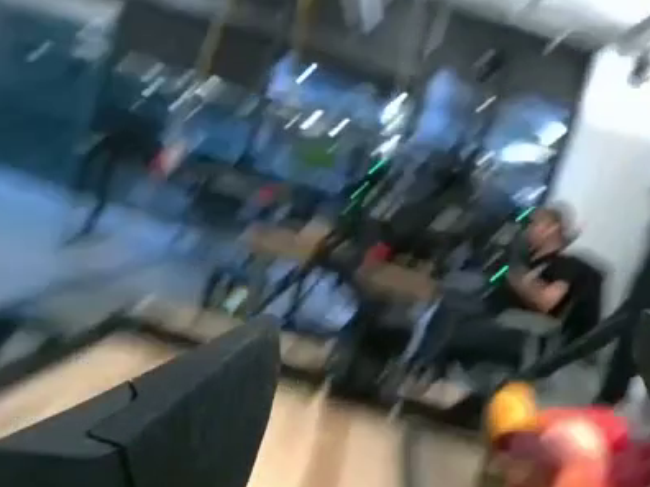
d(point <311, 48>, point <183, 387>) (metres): 5.0
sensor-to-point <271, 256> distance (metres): 2.1
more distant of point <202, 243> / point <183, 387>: point <202, 243>
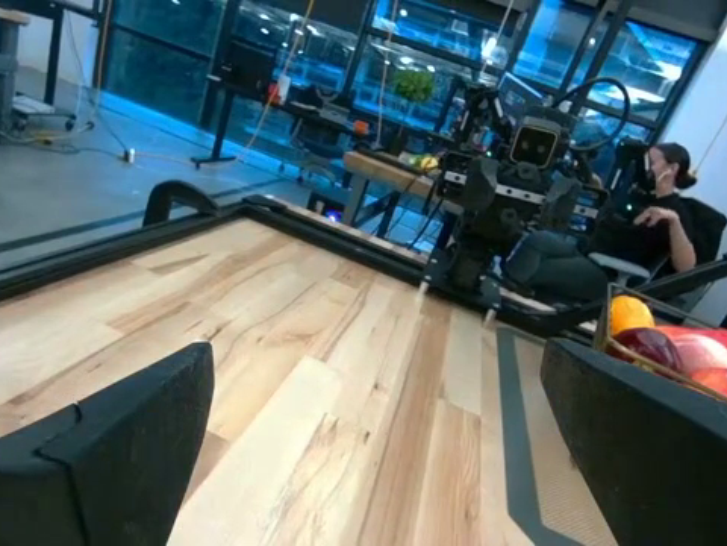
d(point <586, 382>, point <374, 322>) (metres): 0.5
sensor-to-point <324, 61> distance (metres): 4.7
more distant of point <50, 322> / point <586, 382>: point <50, 322>
